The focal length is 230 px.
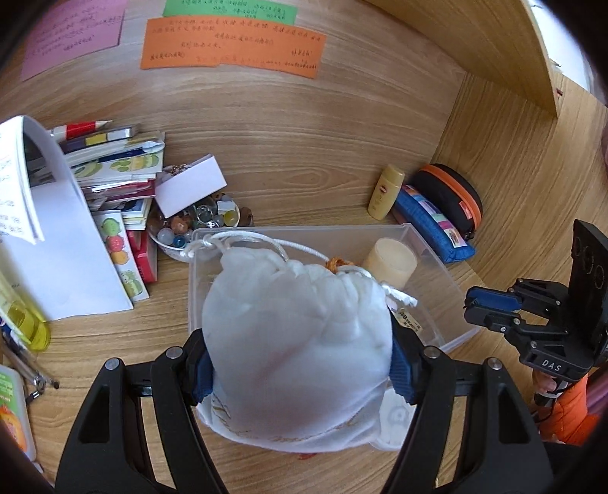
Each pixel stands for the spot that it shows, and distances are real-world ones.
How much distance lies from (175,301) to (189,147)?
0.577 ft

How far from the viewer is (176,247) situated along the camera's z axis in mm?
201

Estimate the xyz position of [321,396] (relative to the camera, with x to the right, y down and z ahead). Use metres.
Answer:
(0.006, 0.055, 0.072)

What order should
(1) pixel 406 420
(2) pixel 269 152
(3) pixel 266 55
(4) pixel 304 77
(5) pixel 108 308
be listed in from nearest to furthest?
(1) pixel 406 420 → (5) pixel 108 308 → (3) pixel 266 55 → (4) pixel 304 77 → (2) pixel 269 152

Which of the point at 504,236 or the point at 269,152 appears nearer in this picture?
the point at 269,152

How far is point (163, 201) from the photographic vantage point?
19.4cm

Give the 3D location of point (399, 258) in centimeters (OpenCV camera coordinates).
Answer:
(10.2, 1.3, 23.6)

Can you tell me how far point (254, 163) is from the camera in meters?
0.291

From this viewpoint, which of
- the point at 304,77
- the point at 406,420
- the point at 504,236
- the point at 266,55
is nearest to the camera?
the point at 406,420

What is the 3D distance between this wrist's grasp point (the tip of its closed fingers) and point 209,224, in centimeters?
14.5

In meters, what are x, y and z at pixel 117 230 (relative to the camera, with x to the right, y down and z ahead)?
(-0.154, -0.013, 0.148)

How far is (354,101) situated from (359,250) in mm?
212

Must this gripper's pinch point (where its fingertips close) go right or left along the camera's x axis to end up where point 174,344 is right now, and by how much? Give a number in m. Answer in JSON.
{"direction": "left", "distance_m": 0.122}

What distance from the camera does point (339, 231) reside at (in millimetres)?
243

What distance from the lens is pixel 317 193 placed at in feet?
1.234

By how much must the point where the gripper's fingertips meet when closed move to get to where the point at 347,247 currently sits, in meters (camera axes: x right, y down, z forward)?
(0.050, -0.033, 0.136)

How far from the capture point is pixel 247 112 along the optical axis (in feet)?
0.785

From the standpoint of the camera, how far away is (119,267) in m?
0.165

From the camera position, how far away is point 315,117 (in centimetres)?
28.1

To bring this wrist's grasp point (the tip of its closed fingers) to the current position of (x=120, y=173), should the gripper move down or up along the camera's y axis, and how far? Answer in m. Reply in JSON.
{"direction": "up", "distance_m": 0.090}

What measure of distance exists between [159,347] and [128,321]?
0.047m

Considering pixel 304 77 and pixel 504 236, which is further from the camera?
pixel 504 236

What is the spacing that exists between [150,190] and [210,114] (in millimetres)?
122

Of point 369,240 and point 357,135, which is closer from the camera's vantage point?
point 369,240

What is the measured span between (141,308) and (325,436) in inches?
8.55

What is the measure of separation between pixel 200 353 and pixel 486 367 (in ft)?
0.352

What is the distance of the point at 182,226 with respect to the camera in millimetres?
207
